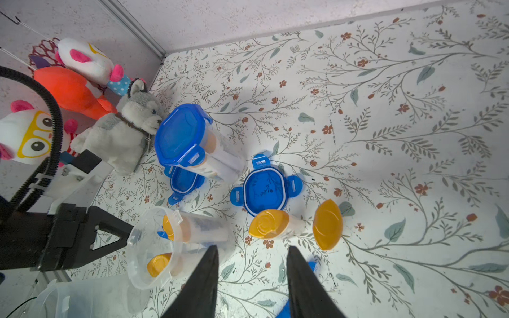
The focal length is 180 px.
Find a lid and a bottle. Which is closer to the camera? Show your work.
Lid: pixel (179, 136), depth ≈ 23.9 cm
Bottle: pixel (273, 224), depth ≈ 17.4 cm
Compare the depths: 17.4 < 23.9
Answer: bottle
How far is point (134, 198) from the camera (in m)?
0.470
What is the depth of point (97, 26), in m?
0.562
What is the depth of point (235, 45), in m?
0.507
